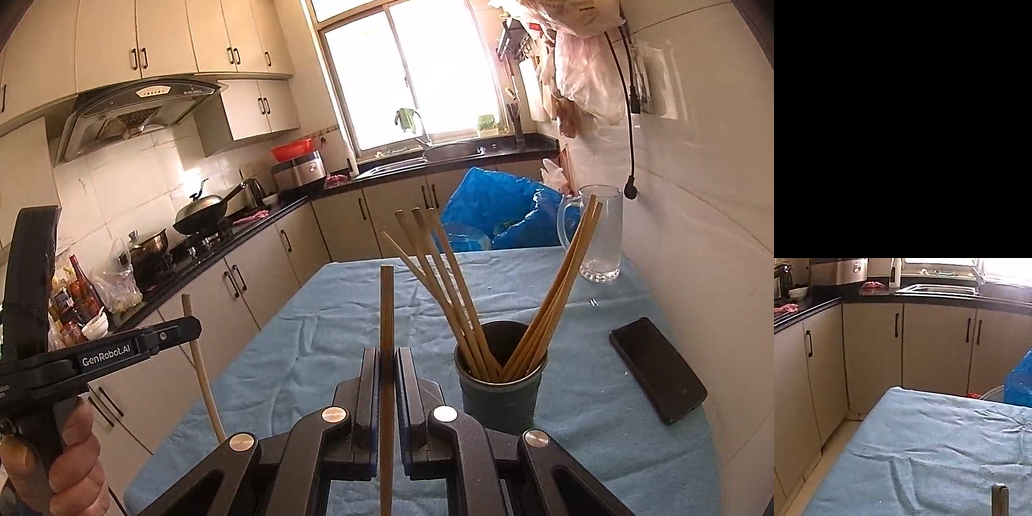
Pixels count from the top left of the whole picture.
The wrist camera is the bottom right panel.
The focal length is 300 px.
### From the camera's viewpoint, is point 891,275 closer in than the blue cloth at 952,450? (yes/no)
No.

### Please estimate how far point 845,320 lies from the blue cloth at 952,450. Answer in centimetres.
134.1 centimetres.

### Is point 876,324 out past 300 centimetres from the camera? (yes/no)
No.

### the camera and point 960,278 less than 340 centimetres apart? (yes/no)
Yes.

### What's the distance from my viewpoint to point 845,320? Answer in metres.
1.659 metres.

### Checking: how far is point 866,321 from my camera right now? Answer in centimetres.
162.8 centimetres.

